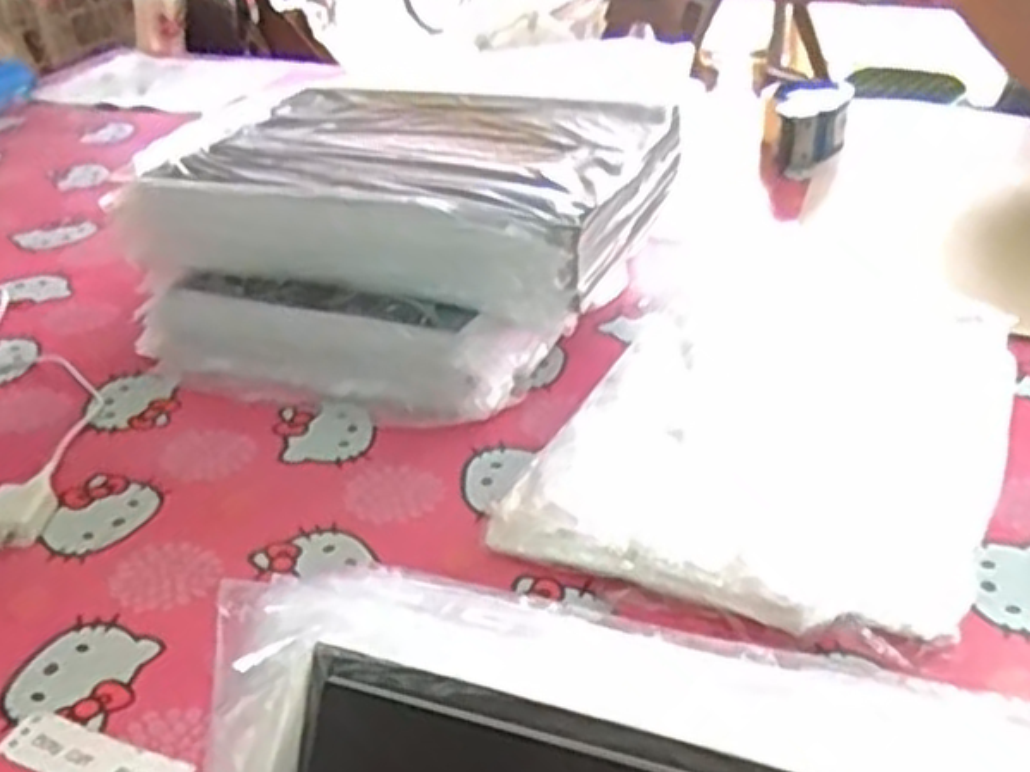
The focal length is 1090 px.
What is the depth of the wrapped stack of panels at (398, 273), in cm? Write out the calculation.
Endpoints: (115, 199), (652, 224)
Physical size ≈ 45.2 cm
Apparent size = √((652 - 115)² + (224 - 199)²) = 538 px
Distance from the camera = focal length · physical size / apparent size = 1090 · 45.2 / 538 = 91.6 cm
